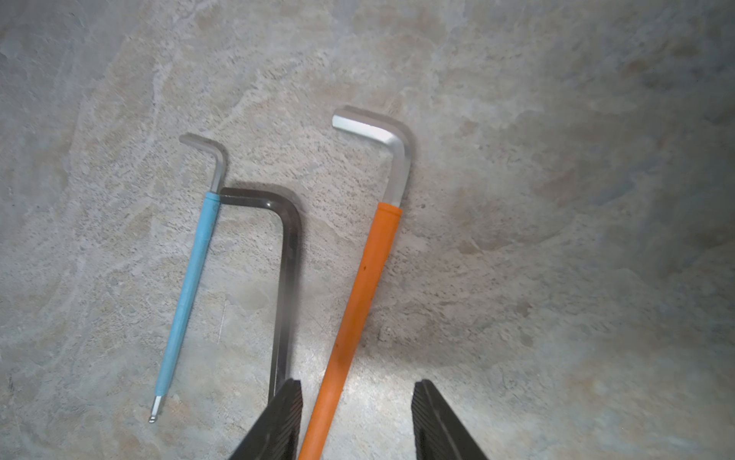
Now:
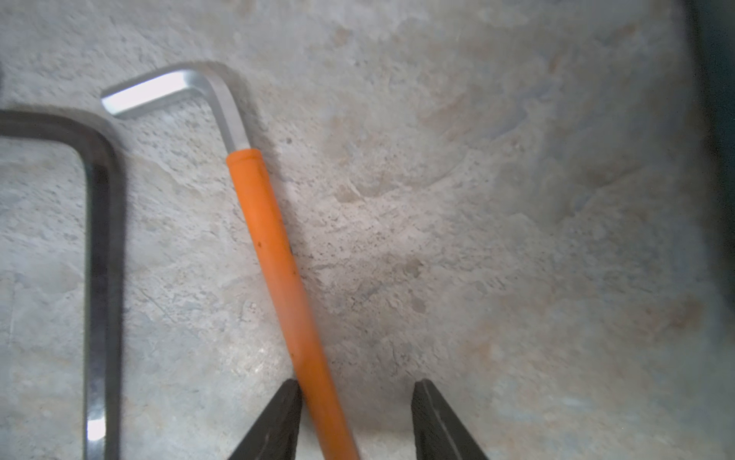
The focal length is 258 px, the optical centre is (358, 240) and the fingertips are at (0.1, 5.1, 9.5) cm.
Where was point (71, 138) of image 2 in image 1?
[268, 203]
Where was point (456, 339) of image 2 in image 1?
[561, 372]
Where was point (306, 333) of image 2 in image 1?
[429, 355]
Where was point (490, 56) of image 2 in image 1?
[598, 138]
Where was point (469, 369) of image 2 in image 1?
[572, 399]
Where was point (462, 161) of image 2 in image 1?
[570, 223]
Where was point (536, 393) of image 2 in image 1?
[640, 429]
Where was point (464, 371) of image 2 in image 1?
[567, 400]
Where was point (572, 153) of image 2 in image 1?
[680, 218]
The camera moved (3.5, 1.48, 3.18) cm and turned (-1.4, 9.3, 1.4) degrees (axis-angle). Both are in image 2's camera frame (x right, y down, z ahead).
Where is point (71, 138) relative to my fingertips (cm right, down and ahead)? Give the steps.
Match in image 1: (268, 203)
Lens distortion: small
With the camera's turn undone = (268, 203) rotated by (1.4, -9.3, -1.4) degrees = (216, 196)
Parallax in x = 216 - 71 = 145 px
Pixels from centre = 216 - 358 = -142 px
Depth = (focal length × move right - pixels from centre × move ahead) / parallax = (258 × 3.5 - (-142) × 3.18) / 145 = (903 - (-451.56)) / 145 = 1354.56 / 145 = 9.3 cm
Right of the camera ≈ -10.4 cm
Down from the camera ≈ -3.5 cm
From the fingertips = (right, down, depth) - fingertips = (-10.4, -3.5, 9.3) - (0.1, 5.1, 9.5) = (-10.5, -8.6, -0.2) cm
If I closed now, would that point be between the fingertips? no
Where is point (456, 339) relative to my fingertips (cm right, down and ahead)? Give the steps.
Match in image 1: (561, 372)
Lens distortion: small
With the camera's turn undone = (561, 372) rotated by (1.4, -9.3, -1.4) degrees = (501, 347)
Parallax in x = 501 - 456 = 45 px
Pixels from centre = 501 - 358 = 143 px
Depth = (focal length × move right - pixels from centre × move ahead) / parallax = (258 × 3.5 - 143 × 3.18) / 45 = (903 - 454.74) / 45 = 448.26 / 45 = 10.0 cm
Right of the camera ≈ 3.8 cm
Down from the camera ≈ 3.6 cm
From the fingertips = (right, down, depth) - fingertips = (3.8, 3.6, 10.0) - (0.1, 5.1, 9.5) = (3.7, -1.5, 0.5) cm
If I closed now, would that point be between the fingertips? maybe
